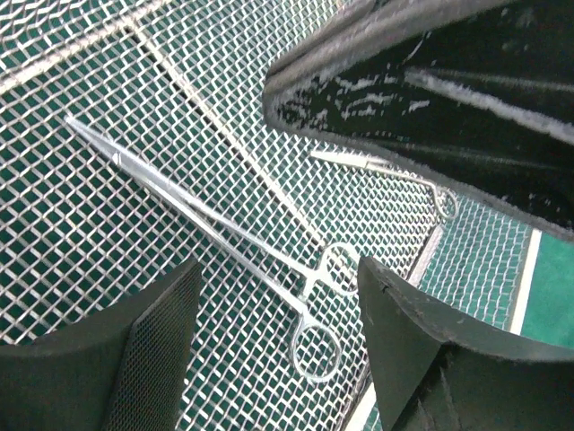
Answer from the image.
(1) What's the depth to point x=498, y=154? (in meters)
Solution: 0.084 meters or so.
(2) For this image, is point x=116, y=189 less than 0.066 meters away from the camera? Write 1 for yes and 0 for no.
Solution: 0
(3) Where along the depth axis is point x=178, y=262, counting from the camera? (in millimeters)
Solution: 161 millimeters, roughly.
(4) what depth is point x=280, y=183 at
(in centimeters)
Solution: 20.3 centimeters, roughly.
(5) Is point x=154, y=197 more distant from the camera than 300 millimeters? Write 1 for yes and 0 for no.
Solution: 0
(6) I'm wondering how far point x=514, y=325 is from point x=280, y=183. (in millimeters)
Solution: I get 138 millimeters.
